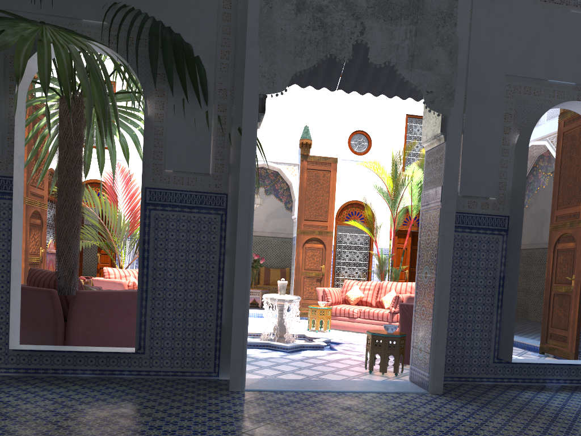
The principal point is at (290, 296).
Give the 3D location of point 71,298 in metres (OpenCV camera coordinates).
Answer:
(-1.49, 0.02, 3.38)

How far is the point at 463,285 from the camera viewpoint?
3211 millimetres

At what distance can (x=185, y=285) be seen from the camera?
2927mm

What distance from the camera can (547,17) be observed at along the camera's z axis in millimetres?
3185

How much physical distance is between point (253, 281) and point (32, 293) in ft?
17.1

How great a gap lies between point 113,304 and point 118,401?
1.37 m

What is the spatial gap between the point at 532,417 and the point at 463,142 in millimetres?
1709

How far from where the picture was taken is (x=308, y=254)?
25.2 ft

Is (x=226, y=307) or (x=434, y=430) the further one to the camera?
(x=226, y=307)

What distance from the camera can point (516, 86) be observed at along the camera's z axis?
125 inches

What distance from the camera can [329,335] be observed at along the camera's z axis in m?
6.10

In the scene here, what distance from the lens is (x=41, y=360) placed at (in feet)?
9.26

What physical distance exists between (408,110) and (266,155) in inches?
93.9

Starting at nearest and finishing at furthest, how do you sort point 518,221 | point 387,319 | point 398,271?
point 518,221 → point 387,319 → point 398,271

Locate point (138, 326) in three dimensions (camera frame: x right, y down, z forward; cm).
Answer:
(-87, 17, 286)

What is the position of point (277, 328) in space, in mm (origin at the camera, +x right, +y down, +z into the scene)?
(-140, 340, 5214)

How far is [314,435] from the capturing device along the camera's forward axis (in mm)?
2056

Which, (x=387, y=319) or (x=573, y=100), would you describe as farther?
(x=387, y=319)

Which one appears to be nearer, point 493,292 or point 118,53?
point 118,53

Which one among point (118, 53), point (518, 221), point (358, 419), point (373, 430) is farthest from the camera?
point (518, 221)

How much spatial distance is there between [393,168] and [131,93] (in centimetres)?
437

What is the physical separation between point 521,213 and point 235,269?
6.02 feet

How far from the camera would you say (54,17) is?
8.94ft
